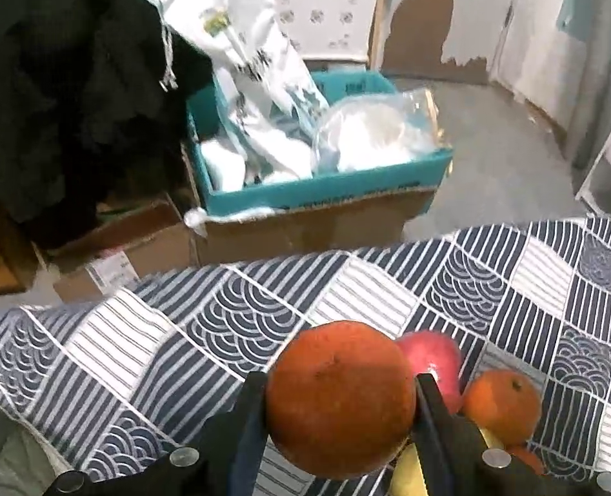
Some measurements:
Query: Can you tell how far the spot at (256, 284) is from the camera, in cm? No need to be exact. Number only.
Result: 33
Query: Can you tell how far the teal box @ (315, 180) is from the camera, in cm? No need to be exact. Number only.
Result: 48
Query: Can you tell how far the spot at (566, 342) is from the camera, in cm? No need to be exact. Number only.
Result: 33
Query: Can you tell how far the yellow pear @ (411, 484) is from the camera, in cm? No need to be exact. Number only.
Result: 21
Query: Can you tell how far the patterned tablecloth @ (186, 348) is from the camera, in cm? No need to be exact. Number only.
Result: 28
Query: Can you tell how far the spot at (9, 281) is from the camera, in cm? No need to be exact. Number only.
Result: 68
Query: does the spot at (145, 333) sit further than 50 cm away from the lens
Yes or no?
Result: no
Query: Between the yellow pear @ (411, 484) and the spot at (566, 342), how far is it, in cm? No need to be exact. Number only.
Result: 24
